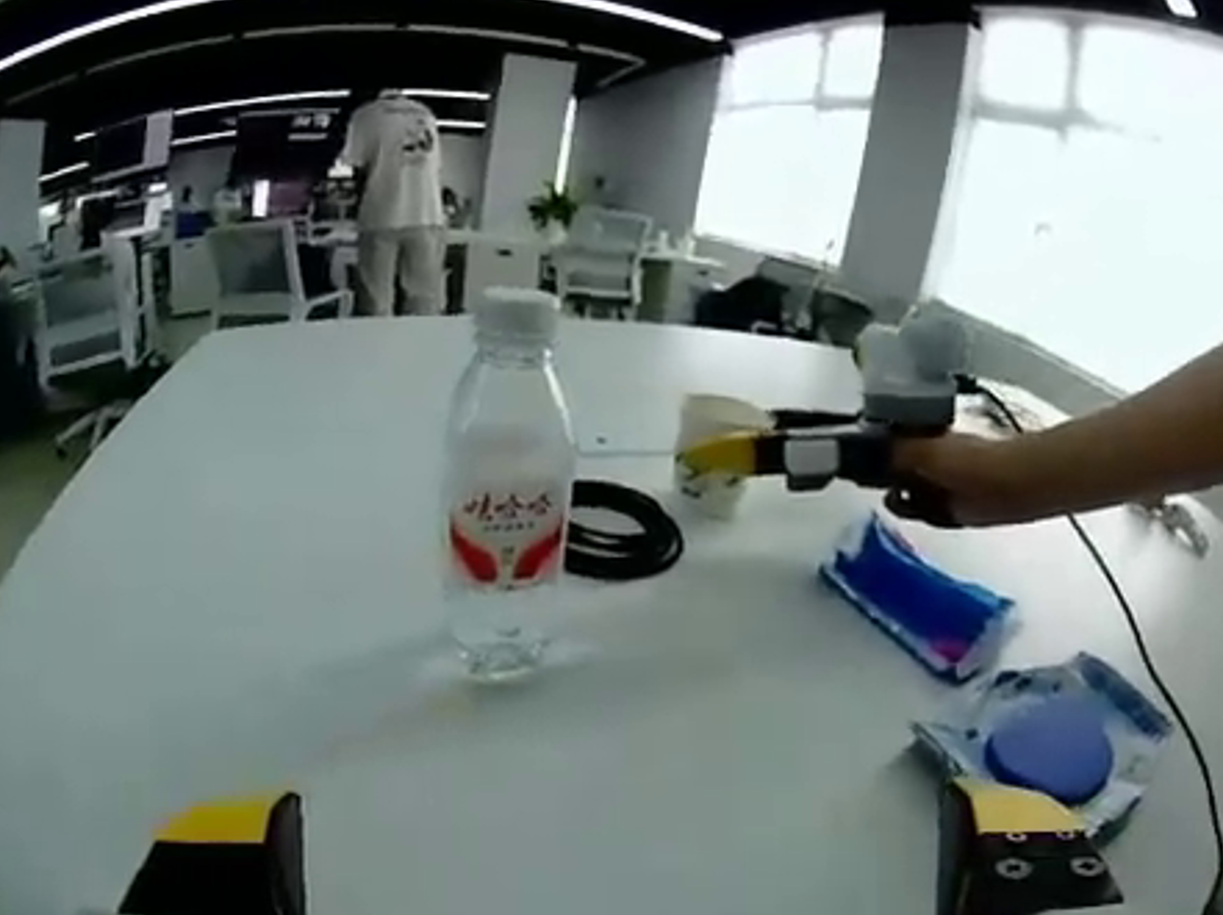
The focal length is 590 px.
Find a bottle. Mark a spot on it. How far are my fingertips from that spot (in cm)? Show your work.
Where the fingertips would meet: pixel (592, 774), depth ≈ 12.4 cm
Bottle: pixel (511, 453), depth ≈ 21.1 cm
Forward = object depth - fingertip depth = 21.1 - 12.4 = 8.7 cm
Right of the fingertips ≈ -3.1 cm
Down from the fingertips ≈ -8.5 cm
Distance = √(forward² + right² + down²) = √(8.7² + (-3.1)² + (-8.5)²) = 12.6 cm
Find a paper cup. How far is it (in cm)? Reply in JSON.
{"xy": [708, 417], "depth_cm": 40.4}
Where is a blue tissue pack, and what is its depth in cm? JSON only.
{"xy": [949, 625], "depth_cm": 33.4}
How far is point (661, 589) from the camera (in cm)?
35.8
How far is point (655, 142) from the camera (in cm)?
433.6
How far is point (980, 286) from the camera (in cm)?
212.6
